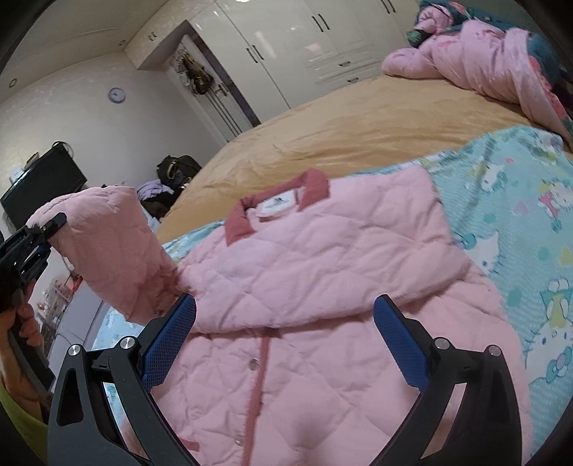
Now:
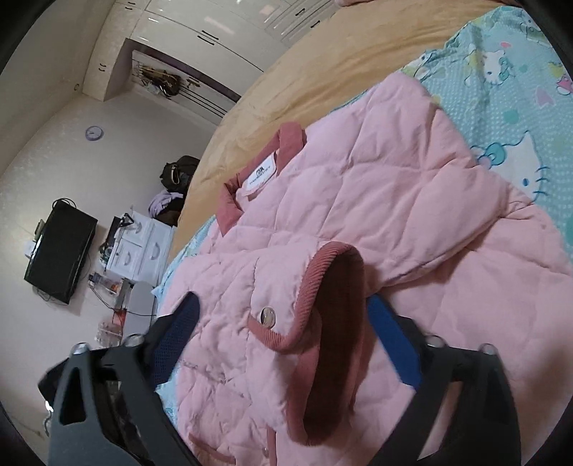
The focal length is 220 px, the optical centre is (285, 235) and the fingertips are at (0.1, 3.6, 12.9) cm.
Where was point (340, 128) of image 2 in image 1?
[367, 196]
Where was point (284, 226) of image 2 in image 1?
[301, 250]
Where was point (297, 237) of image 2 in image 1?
[314, 261]
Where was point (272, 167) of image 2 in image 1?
[291, 202]
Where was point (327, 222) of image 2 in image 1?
[344, 258]
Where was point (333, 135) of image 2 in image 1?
[360, 198]
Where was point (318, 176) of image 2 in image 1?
[343, 225]
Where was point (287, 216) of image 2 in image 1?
[306, 243]
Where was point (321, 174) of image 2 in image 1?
[346, 224]
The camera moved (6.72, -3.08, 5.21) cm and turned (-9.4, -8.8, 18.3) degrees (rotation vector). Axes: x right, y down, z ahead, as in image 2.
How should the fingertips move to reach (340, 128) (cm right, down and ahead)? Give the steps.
In image 1: (367, 196)
Lens distortion: large, but it has little effect on this depth
With the camera's turn undone = (367, 196) rotated by (9.4, 8.8, -18.3) degrees = (388, 120)
Disparity in x = 388 − 340 = 48 px
Pixels from centre = 388 − 285 = 103 px
Depth = (focal length × move right − pixels from centre × move ahead) ÷ disparity = (220 × 6.72 − 103 × 5.21) ÷ 48 = (1478.4 − 536.63) ÷ 48 = 941.77 ÷ 48 = 19.6 cm
Right of the camera ≈ 5.4 cm
Down from the camera ≈ -10.7 cm
From the fingertips = (right, down, depth) − fingertips = (5.4, -10.7, 19.6) − (0.1, 3.6, 12.9) = (5.3, -14.3, 6.7) cm
Would closing now pinch that exact spot? no
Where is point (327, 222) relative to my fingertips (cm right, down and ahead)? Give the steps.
In image 1: (344, 258)
Lens distortion: small
With the camera's turn undone = (344, 258) rotated by (9.4, 8.8, -18.3) degrees = (381, 196)
Disparity in x = 381 − 327 = 54 px
Pixels from centre = 381 − 285 = 96 px
Depth = (focal length × move right − pixels from centre × move ahead) ÷ disparity = (220 × 6.72 − 96 × 5.21) ÷ 54 = (1478.4 − 500.16) ÷ 54 = 978.24 ÷ 54 = 18.1 cm
Right of the camera = (x − centre x) × depth ÷ focal length = (327 − 285) × 18.1 ÷ 220 = 3.5 cm
Down from the camera = (y − centre y) × depth ÷ focal length = (222 − 235) × 18.1 ÷ 220 = -1.1 cm
From the fingertips = (right, down, depth) − fingertips = (3.5, -1.1, 18.1) − (0.1, 3.6, 12.9) = (3.4, -4.7, 5.2) cm
Would closing now pinch that exact spot? no
